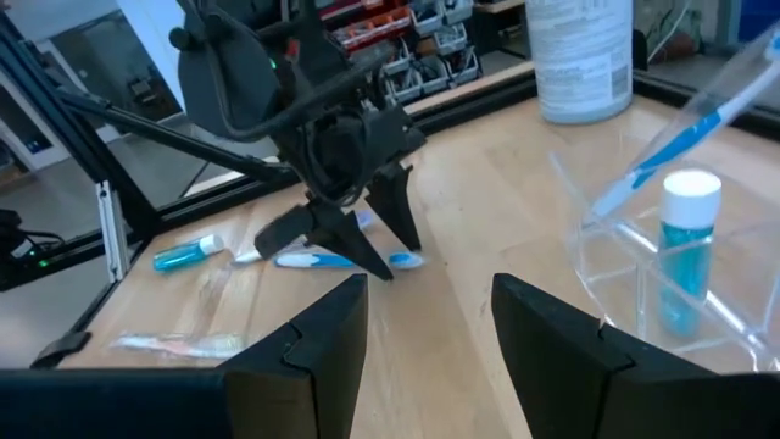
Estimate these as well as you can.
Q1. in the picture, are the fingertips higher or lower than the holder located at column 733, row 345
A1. In the picture, the fingertips appear higher than the holder located at column 733, row 345.

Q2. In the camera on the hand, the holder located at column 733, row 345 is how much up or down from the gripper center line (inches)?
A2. 3.2 inches down relative to the gripper axis.

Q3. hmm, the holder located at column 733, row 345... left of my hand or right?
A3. Right, judging by the image.

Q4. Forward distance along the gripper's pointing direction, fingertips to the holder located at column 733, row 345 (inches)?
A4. Something like 3.1 inches.

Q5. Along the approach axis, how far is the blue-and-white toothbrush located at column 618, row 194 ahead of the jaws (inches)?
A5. Still 5.5 inches.

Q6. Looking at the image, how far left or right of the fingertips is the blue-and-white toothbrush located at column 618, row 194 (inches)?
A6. 5.2 inches to the right.

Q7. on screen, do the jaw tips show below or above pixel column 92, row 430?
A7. In the picture, the jaw tips are above pixel column 92, row 430.

